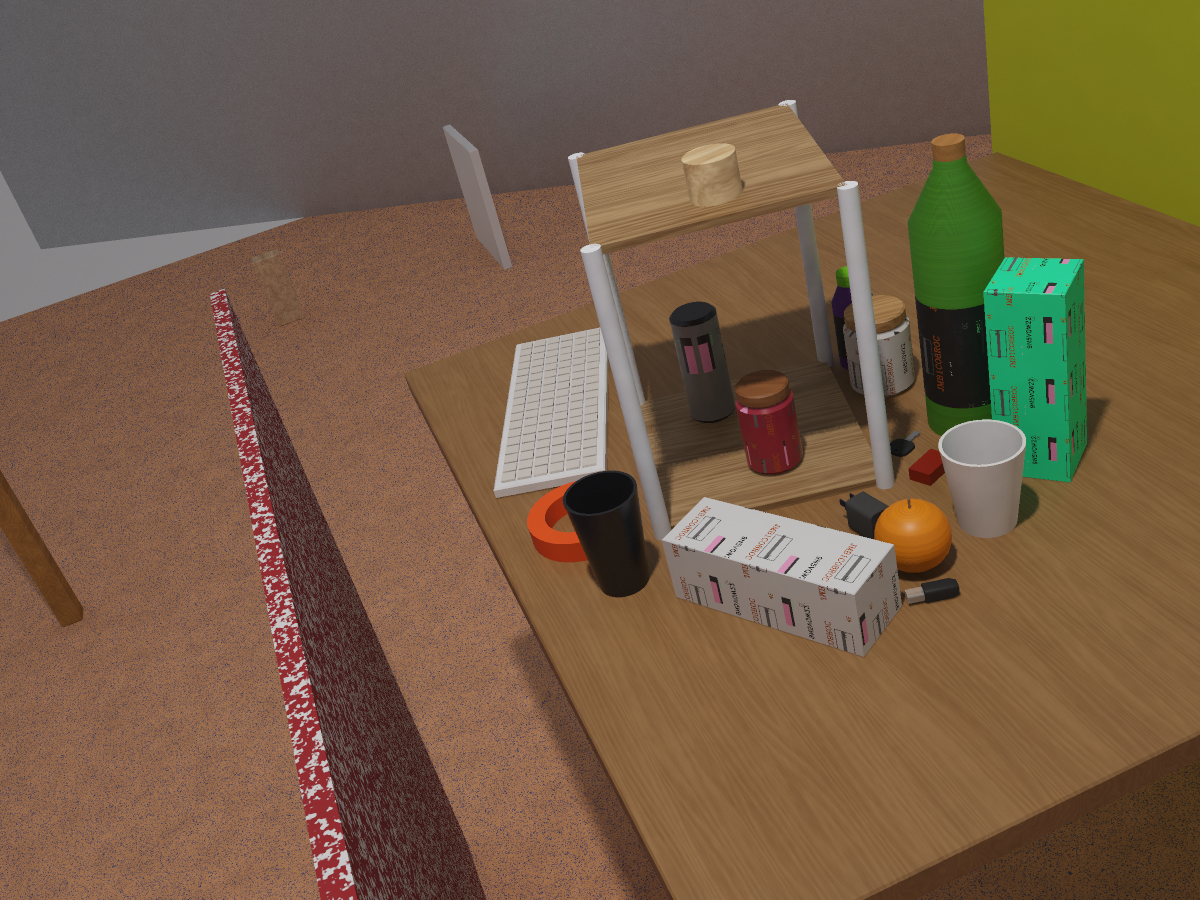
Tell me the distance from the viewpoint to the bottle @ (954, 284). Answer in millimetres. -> 1150
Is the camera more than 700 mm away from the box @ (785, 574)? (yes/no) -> Yes.
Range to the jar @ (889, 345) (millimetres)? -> 1309
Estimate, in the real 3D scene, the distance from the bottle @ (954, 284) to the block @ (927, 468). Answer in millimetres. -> 185
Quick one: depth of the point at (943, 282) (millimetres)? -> 1154
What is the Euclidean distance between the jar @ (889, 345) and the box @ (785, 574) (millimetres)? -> 396
